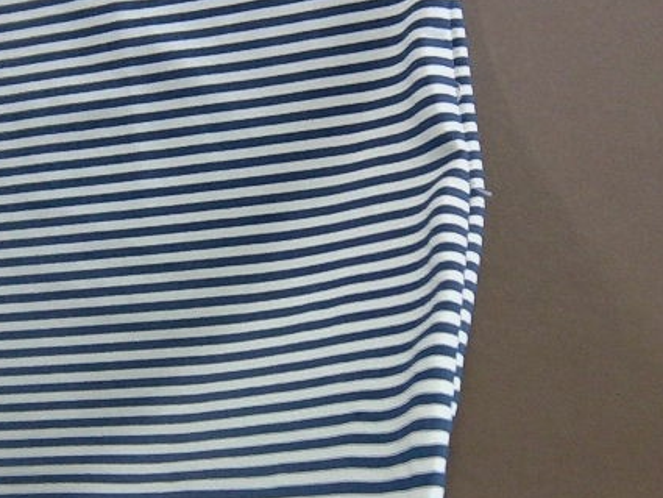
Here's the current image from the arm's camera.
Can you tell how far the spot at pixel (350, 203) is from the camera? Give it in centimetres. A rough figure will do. 22 centimetres.
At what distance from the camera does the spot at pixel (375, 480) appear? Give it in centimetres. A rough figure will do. 19 centimetres.
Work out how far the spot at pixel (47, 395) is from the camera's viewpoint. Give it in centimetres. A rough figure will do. 23 centimetres.
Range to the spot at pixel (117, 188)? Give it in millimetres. 233 millimetres.
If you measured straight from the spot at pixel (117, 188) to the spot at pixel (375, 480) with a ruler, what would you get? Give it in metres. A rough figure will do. 0.12 metres.
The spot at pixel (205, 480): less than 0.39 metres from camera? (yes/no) Yes.
